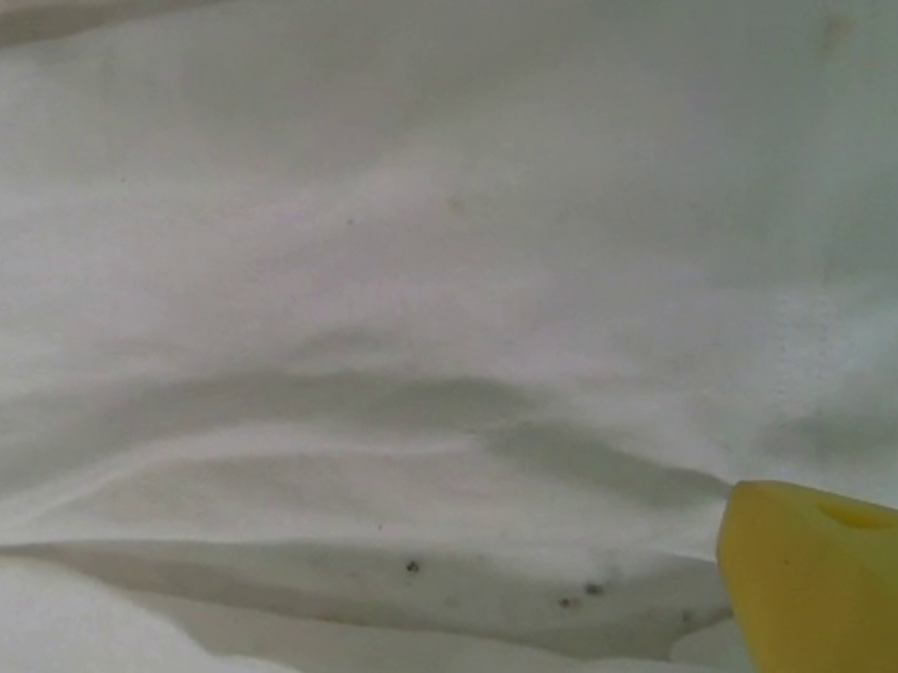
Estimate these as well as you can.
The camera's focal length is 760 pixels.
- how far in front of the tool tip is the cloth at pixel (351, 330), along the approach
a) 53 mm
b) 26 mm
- a
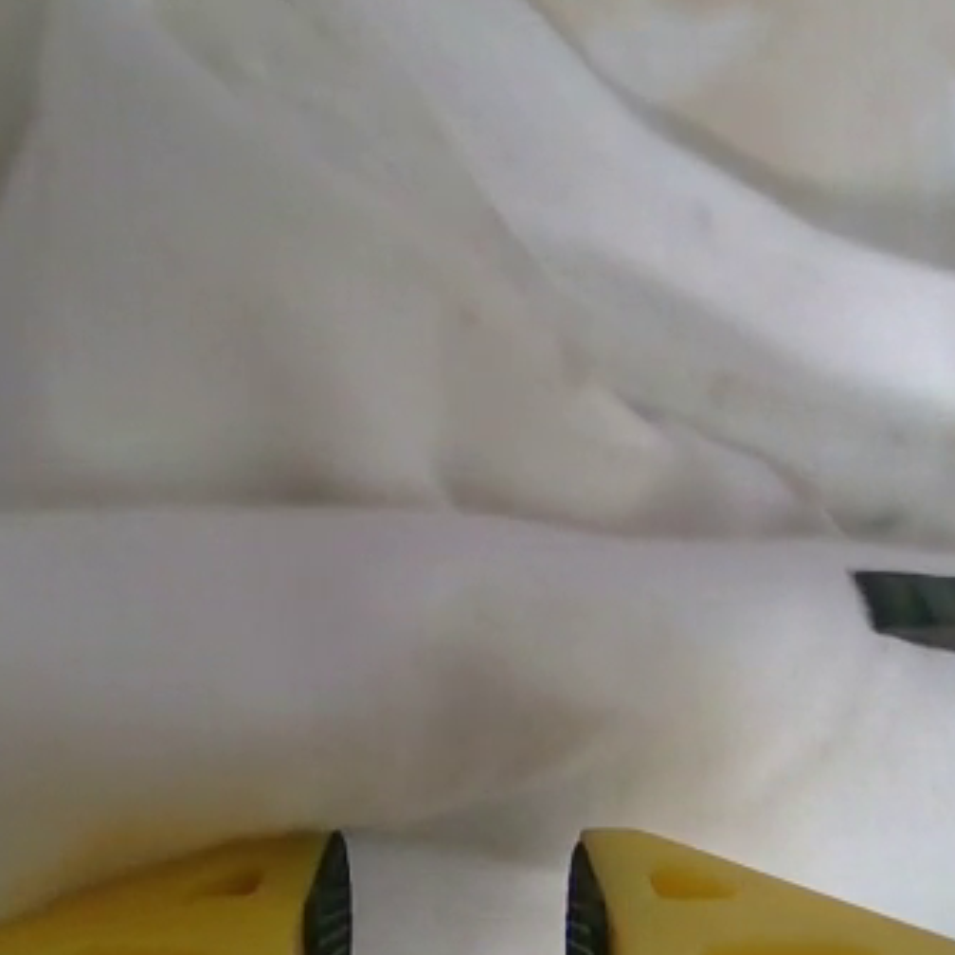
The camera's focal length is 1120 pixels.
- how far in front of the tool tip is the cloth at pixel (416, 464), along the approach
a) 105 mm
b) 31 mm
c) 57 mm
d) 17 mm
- b
